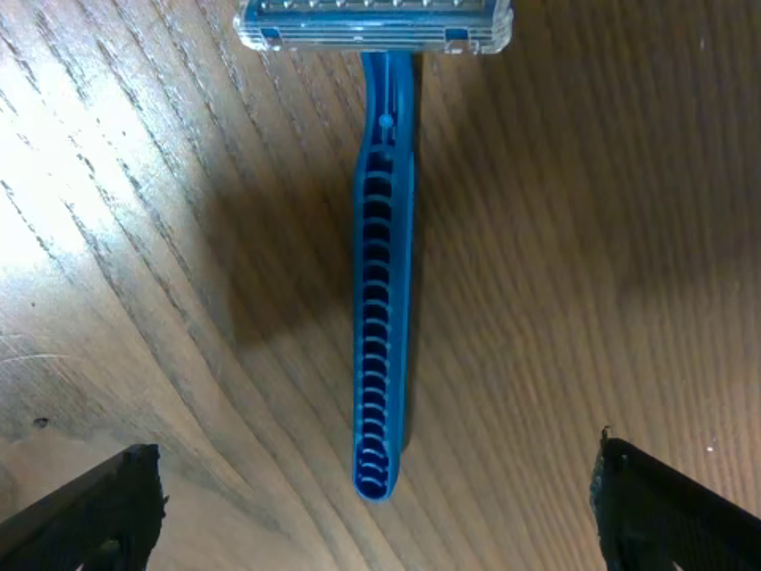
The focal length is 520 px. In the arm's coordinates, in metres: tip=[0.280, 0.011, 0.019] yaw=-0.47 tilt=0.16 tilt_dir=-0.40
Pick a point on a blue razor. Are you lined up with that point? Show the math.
Blue razor: at (389, 29)
Where the gripper would land: (341, 369)
Gap right in the picture ≈ 0.006 m
Gap up in the picture ≈ 0.074 m
Picture right, in the arm's axes = (cos(yaw), sin(yaw)) = (cos(-0.47), sin(-0.47)) = (0.892, -0.453)
Picture up, in the arm's axes = (-sin(yaw), cos(yaw)) = (0.453, 0.892)
Move = gap right × picture right + gap up × picture up = 0.006 × (0.892, -0.453) + 0.074 × (0.453, 0.892) = (0.039, 0.063) m
Goal = tip + move = (0.280, 0.011) + (0.039, 0.063) = (0.319, 0.074) m
Length of the move = √(0.039² + 0.063²) = 0.074 m
Lined up (within 0.02 m)? 0.074 ≥ 0.02, so no
